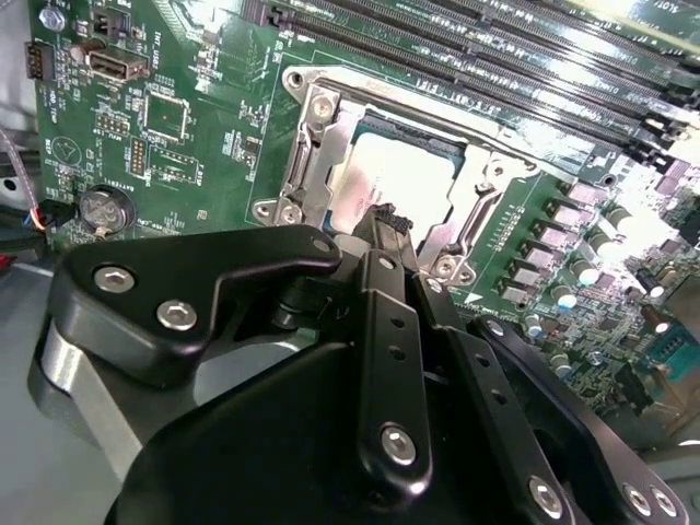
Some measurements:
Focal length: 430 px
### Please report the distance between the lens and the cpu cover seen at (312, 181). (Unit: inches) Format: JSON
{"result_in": 6.7}

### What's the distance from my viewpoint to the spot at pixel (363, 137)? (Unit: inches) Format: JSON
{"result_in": 6.2}

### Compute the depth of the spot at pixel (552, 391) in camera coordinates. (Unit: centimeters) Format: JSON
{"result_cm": 10.2}

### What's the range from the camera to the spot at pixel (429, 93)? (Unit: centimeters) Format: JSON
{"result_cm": 15.4}

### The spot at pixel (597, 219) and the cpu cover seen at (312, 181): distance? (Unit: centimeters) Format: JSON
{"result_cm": 11.7}

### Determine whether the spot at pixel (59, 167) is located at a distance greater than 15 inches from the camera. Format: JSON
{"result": false}

